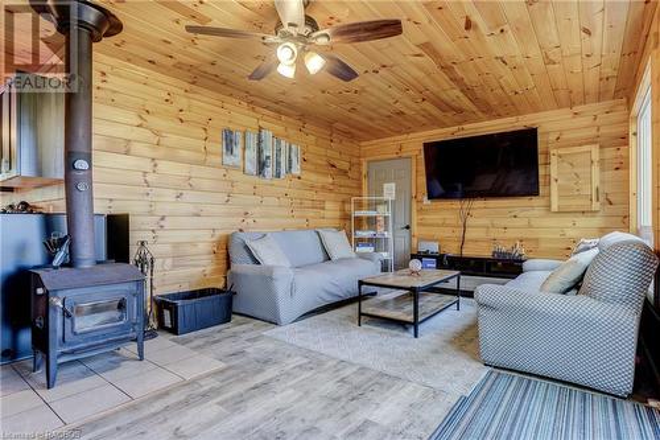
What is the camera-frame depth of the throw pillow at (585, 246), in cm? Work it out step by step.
Opposite edges: (572, 248), (599, 239)
Physical span across the line of sight: about 27.2 cm
Span in pixels = sqrt((599 - 572)^2 + (248 - 239)^2) = 28 px
Focal length: about 360 px
Distance = focal length * physical span / span in pixels = 360 * 27.2 / 28 = 349.7 cm
